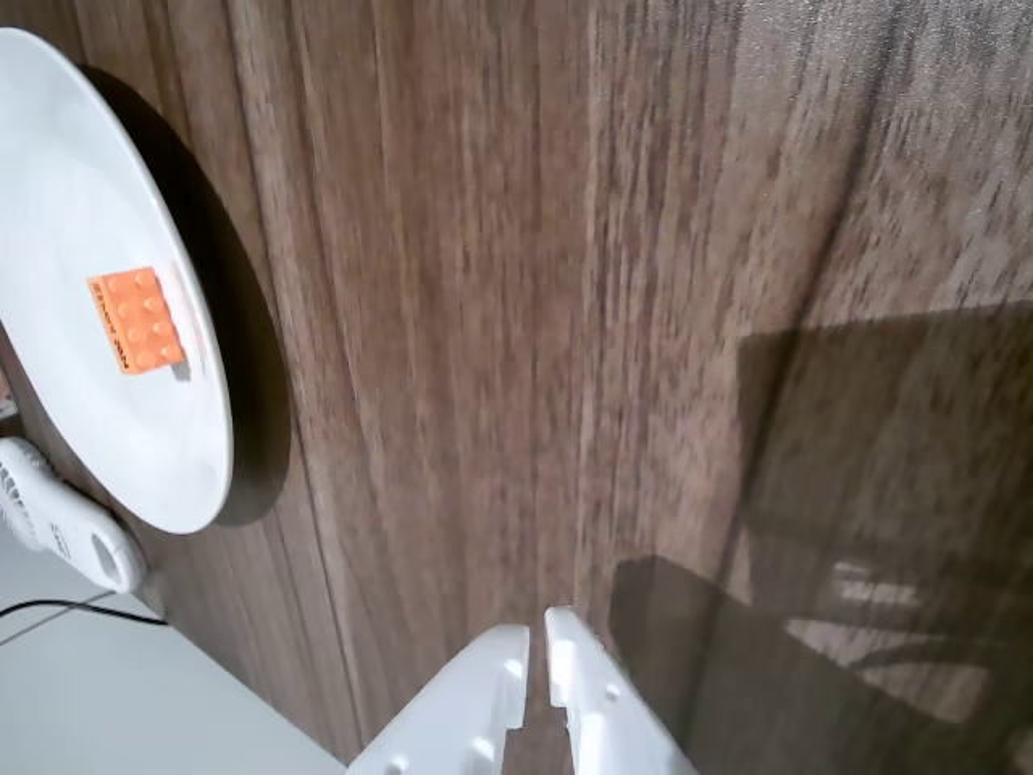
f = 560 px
- Camera distance of the plate at column 84, row 213? Report lengths in inches.
- approx. 8.7 inches
- Determine the length of the lego block at column 126, row 297. Report lengths in inches.
- approx. 1.3 inches
